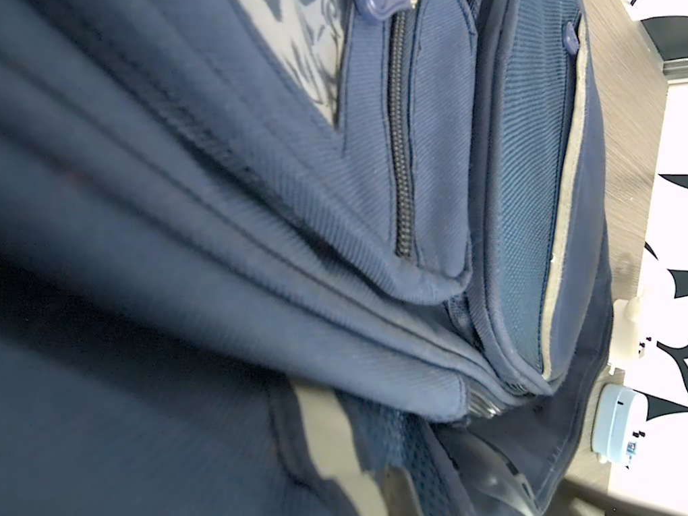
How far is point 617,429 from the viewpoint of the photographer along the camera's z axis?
57.0cm

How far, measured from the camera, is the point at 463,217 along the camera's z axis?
153 mm

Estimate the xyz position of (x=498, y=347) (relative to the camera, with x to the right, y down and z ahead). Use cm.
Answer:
(6.1, 3.2, 17.5)

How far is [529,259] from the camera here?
0.636ft

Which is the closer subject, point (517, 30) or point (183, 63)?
point (183, 63)

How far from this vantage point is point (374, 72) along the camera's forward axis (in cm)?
12.6

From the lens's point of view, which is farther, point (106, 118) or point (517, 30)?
point (517, 30)

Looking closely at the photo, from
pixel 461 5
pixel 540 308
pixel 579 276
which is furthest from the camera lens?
pixel 579 276

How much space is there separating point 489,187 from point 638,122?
0.56 meters

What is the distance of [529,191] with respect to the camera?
0.19 metres

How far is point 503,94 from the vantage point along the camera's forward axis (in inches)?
6.74

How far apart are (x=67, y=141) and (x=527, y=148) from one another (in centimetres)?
17.5

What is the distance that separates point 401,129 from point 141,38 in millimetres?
82

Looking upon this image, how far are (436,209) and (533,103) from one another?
0.294ft

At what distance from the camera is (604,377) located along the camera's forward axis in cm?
60.2

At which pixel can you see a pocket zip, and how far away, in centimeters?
(401, 146), 13.3 centimeters

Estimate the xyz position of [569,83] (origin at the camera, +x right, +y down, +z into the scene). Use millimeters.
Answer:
(120, -86, 231)

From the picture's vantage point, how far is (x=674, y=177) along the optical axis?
690 millimetres
